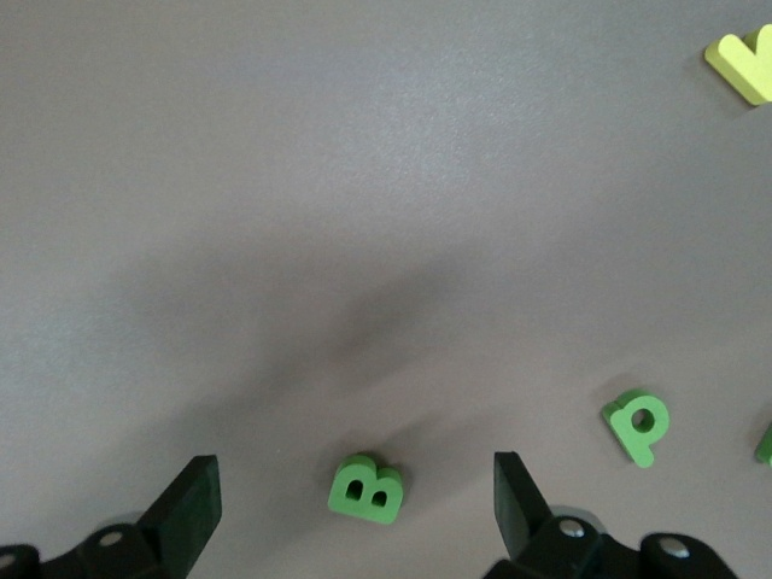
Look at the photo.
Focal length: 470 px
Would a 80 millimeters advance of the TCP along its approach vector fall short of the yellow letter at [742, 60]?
No
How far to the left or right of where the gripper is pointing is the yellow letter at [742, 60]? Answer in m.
Right: 0.150 meters
